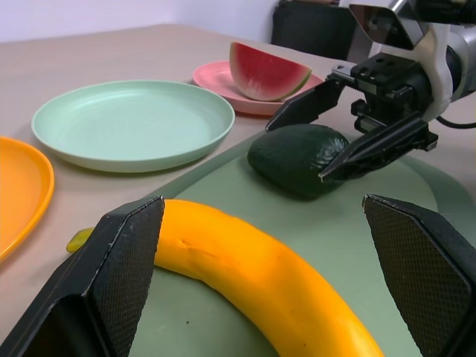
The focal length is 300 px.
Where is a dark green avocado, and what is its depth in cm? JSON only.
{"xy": [290, 155], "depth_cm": 21.7}
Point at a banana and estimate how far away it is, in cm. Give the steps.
Position in the image: (209, 245)
Edge pixels: (246, 315), (293, 252)
Size in pixels = sqrt((293 - 246)^2 + (315 - 252)^2) = 79 px
Physical size: about 3.8 cm
Distance = focal length * physical size / size in pixels = 300 * 3.8 / 79 = 14.4 cm
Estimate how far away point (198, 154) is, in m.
0.268
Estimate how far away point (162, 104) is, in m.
0.370
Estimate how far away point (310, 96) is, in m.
0.246
